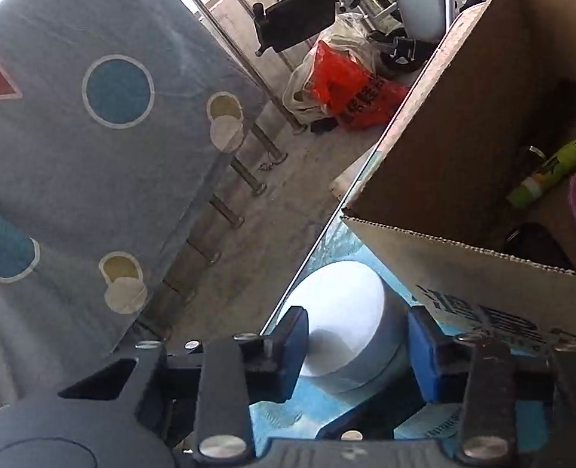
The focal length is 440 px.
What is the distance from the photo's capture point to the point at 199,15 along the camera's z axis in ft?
4.57

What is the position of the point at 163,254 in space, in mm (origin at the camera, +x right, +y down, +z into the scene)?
(-382, 65, 1331)

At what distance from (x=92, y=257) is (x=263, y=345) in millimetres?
1207

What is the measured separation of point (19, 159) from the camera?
40.60 inches

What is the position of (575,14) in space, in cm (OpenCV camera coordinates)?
(19.4, -15.3, 23.4)

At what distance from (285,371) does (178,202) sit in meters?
1.30

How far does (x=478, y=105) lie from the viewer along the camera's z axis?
24.0 cm

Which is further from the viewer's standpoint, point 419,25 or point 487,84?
point 419,25

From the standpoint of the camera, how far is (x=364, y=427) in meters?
0.13

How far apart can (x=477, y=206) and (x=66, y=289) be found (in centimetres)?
115.6

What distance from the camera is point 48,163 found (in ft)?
3.57

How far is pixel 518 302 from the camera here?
0.523ft

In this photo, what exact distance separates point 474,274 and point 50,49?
127.8 centimetres

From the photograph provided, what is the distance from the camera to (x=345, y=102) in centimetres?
134.9

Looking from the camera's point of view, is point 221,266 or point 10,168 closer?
point 10,168

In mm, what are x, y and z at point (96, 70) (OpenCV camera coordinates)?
(-568, -456, 1148)

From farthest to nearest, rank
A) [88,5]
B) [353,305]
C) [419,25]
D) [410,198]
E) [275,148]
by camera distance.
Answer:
[275,148], [88,5], [419,25], [410,198], [353,305]

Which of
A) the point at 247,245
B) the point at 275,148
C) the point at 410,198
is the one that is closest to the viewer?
the point at 410,198

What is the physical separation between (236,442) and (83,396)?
3.5cm

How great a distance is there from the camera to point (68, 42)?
3.549 ft

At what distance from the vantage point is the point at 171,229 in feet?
4.40

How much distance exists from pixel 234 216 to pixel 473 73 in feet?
4.33

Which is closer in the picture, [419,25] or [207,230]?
[419,25]
